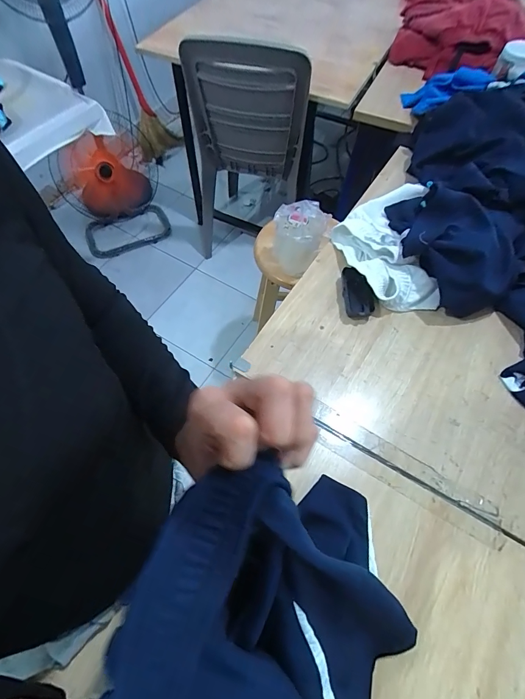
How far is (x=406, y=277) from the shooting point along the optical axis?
665 mm

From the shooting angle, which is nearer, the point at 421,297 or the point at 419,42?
the point at 421,297

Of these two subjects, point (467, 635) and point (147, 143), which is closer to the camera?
point (467, 635)

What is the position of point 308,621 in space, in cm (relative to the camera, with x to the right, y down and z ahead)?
(3.7, 21.9, 27.6)

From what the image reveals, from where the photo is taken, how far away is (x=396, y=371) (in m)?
0.613

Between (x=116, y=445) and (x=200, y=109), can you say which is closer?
(x=116, y=445)

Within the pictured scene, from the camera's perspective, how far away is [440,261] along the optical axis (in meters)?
0.644

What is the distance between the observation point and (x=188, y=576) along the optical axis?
0.179 m

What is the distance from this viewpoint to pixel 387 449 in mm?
546

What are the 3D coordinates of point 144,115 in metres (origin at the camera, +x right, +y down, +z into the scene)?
(-0.765, -1.500, 2.287)

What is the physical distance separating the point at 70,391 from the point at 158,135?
103.18 inches

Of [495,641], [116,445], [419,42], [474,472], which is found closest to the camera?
[116,445]

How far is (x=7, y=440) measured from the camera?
199 millimetres

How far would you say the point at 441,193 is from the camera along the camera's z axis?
2.292ft

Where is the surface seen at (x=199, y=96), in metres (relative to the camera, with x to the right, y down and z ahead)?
(-0.224, -0.891, 1.263)

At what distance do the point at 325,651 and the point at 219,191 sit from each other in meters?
2.361

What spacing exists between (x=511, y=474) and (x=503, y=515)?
0.216 ft

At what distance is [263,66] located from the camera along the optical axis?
43.54 inches

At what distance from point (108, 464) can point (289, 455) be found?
0.570 feet

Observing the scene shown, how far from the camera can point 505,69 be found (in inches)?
44.29

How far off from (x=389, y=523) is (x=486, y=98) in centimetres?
94.7

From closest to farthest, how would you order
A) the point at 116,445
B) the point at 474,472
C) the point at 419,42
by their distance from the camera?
the point at 116,445 → the point at 474,472 → the point at 419,42

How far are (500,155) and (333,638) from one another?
959 mm
